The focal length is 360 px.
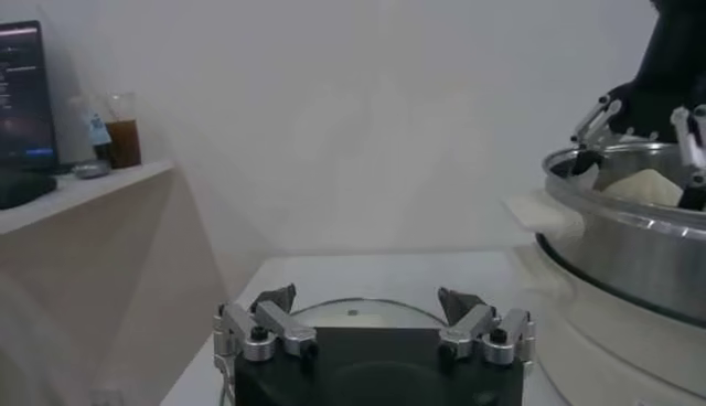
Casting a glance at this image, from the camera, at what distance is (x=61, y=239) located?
0.771 m

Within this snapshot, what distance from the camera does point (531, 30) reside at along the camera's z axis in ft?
1.777

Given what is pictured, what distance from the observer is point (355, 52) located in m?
0.586

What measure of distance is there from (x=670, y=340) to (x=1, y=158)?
984mm

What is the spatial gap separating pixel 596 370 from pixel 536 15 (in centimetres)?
48.5

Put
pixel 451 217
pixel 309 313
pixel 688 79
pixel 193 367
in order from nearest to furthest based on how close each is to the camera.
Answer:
pixel 688 79, pixel 193 367, pixel 309 313, pixel 451 217

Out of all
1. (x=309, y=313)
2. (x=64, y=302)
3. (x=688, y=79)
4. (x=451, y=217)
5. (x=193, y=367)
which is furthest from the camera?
(x=64, y=302)

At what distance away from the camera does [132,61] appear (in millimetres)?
641

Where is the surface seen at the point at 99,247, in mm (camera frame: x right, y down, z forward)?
(-542, 91, 763)

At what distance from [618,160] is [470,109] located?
24.1 cm

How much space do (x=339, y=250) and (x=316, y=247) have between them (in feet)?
0.148

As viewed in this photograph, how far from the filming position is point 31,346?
881 millimetres

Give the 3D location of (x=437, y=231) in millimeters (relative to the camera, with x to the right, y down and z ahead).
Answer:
(148, 48, 652)

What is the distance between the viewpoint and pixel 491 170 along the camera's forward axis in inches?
24.04

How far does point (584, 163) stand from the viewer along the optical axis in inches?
13.34

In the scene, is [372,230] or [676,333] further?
[372,230]

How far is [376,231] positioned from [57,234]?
0.682 meters

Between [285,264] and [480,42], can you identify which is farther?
[285,264]

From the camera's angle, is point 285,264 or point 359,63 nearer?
point 359,63

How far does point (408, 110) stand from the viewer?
1.972 ft

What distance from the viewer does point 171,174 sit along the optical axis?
0.691m

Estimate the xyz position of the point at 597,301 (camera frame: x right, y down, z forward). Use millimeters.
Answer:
(190, 76, 282)

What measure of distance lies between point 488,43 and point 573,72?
0.136 m
